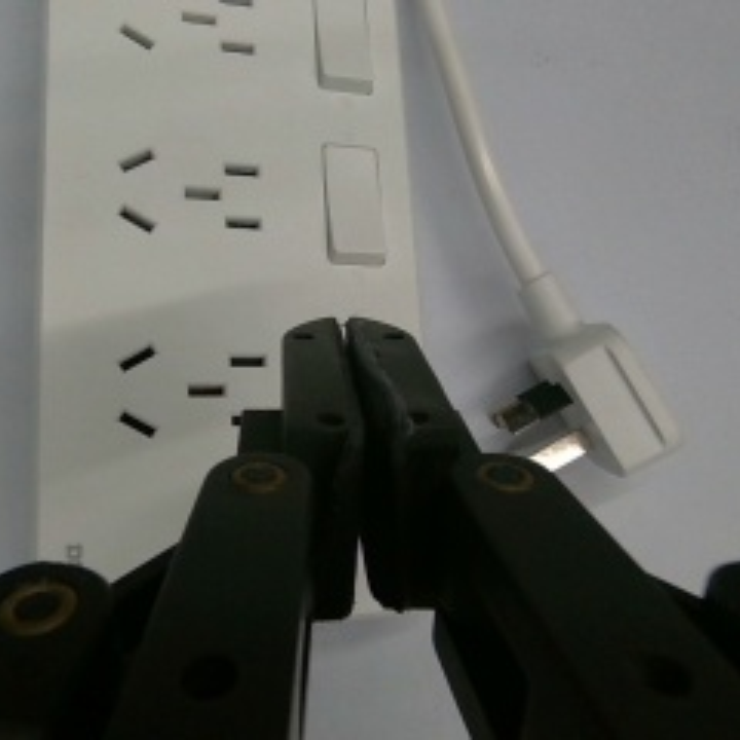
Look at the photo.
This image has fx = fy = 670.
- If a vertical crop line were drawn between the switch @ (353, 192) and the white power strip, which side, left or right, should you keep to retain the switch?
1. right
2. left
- 1
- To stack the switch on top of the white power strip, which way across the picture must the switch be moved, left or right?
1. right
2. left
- 2
